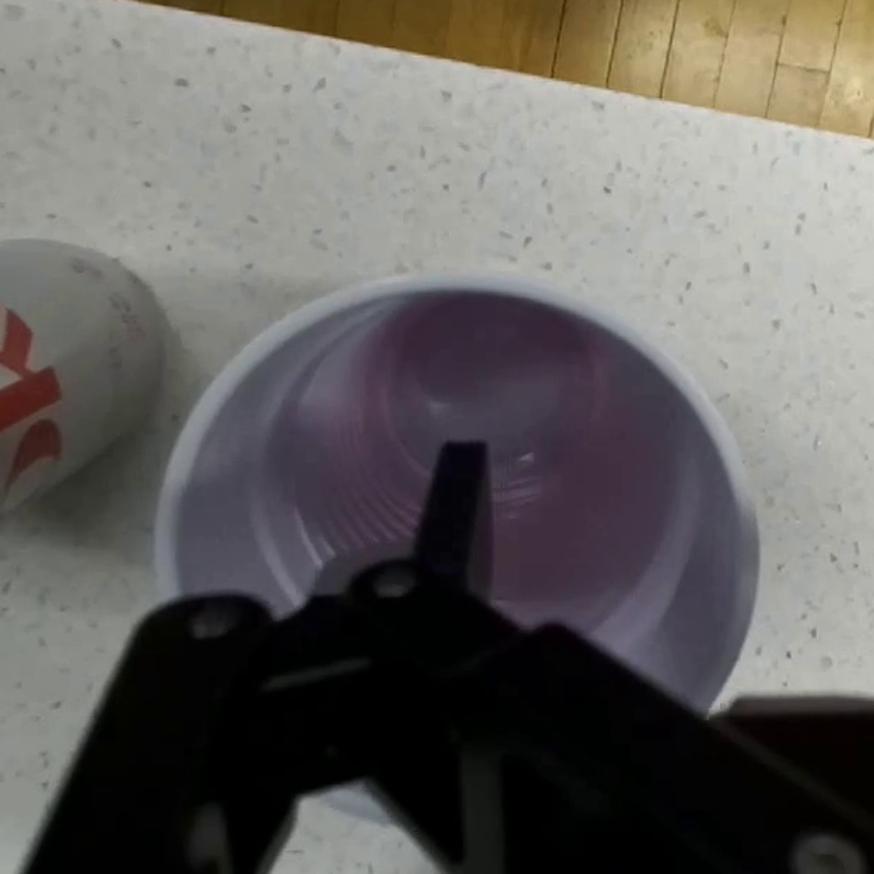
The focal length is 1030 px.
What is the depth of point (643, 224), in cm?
27.0
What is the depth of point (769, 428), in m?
0.280
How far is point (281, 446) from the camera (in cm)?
19.6
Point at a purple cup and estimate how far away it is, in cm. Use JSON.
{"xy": [424, 361], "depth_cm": 27.2}
